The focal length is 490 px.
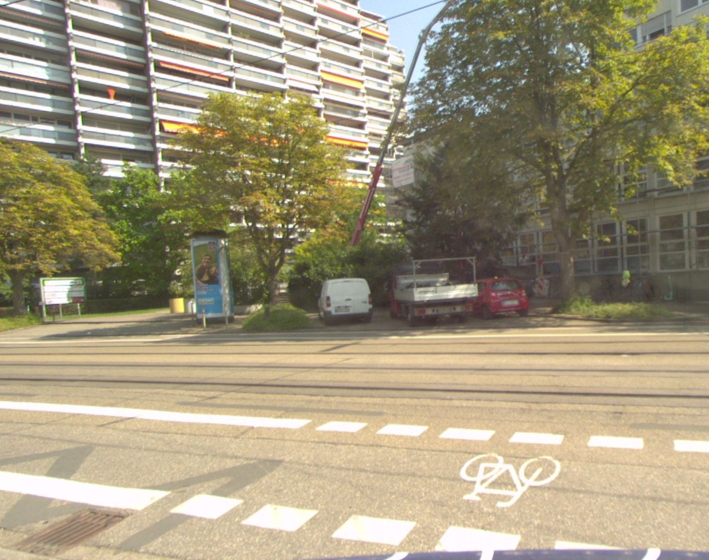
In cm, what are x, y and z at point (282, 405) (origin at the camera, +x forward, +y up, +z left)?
(722, -174, 89)

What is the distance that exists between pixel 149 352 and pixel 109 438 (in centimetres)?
929

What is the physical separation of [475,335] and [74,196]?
2898 cm

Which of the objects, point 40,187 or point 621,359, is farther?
point 40,187

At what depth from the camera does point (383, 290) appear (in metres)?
25.2

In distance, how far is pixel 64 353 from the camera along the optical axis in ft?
56.4

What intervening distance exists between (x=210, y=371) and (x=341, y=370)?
2925 millimetres

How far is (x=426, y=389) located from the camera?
23.2ft

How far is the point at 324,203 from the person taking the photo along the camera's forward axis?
905 inches

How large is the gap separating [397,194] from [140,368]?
92.3 feet

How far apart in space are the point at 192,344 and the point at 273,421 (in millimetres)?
11274

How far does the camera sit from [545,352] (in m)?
8.63

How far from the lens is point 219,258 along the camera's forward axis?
2452cm

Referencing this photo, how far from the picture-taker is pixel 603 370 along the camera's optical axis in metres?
6.62

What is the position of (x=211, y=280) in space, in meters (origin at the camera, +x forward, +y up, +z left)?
(24.31, -0.06, 5.85)

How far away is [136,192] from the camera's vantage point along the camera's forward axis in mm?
44221

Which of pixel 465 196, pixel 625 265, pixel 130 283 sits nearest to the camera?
pixel 465 196

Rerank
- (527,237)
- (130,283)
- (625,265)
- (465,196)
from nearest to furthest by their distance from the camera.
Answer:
(465,196) < (625,265) < (527,237) < (130,283)

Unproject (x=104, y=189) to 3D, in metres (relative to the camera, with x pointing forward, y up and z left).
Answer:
(48.97, 7.34, 19.65)

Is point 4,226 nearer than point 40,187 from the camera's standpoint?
No

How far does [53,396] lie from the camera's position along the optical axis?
32.2 feet

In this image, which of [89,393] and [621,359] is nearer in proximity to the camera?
[621,359]

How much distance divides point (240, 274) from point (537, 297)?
1688cm
